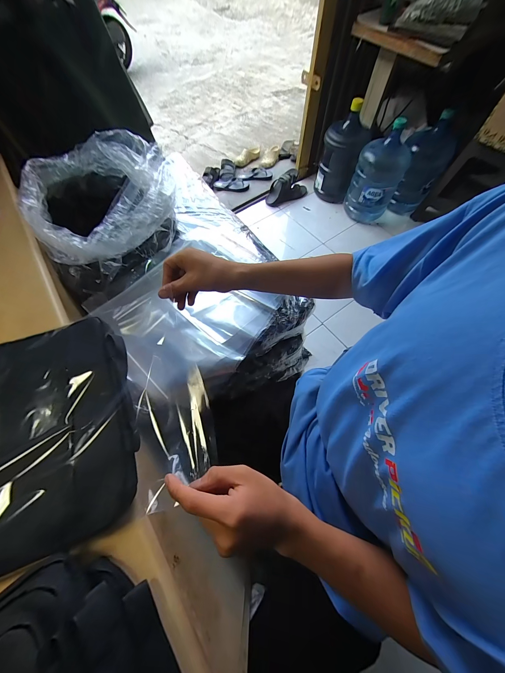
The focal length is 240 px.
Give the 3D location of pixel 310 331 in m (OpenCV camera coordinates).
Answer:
(0.291, -0.023, 1.222)

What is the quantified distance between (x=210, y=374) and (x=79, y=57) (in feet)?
3.226

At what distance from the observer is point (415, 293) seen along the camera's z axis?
0.241 metres

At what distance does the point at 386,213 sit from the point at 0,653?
1994mm

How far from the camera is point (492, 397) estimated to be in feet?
0.484

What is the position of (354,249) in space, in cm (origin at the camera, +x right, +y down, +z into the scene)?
(65.2, -55.6, 155.5)

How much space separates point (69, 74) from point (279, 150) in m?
1.569

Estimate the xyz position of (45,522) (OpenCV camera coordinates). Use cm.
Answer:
(-21.4, 19.2, 25.1)

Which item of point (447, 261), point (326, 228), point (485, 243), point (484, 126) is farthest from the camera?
point (326, 228)

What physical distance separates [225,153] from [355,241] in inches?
56.88

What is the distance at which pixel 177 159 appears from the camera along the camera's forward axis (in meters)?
0.912

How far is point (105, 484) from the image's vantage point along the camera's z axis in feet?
0.883

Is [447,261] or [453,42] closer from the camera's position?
[447,261]

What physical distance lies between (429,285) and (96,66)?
1.111 metres

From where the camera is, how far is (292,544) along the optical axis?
25.2 centimetres

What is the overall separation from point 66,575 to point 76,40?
117.6 centimetres

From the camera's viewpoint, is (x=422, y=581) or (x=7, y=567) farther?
(x=7, y=567)

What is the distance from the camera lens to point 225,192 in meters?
1.736

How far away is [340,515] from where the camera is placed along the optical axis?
330 millimetres

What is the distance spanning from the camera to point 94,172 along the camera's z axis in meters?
0.705

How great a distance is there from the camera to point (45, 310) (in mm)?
403

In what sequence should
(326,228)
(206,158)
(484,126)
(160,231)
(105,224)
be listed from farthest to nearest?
1. (206,158)
2. (326,228)
3. (484,126)
4. (160,231)
5. (105,224)

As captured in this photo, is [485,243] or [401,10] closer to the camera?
[485,243]
